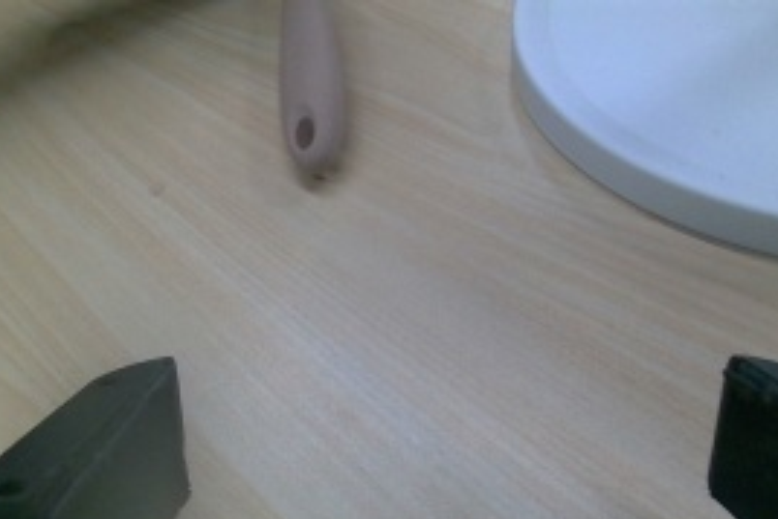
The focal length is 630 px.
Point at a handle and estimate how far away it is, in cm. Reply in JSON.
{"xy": [312, 82], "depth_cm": 20.5}
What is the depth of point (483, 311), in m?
0.158
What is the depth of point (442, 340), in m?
0.156
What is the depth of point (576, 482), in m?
0.130
